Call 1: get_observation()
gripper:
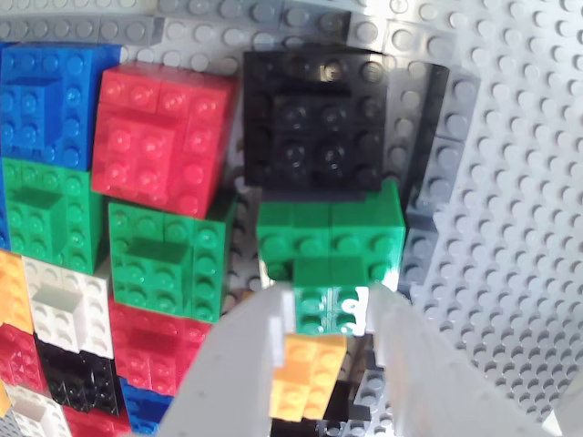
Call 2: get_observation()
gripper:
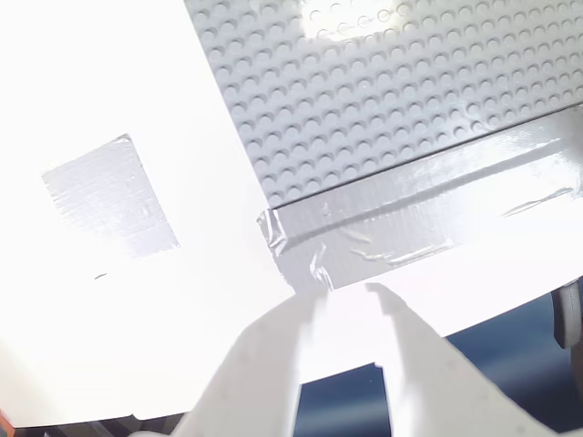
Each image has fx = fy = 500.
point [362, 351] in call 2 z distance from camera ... 247 mm
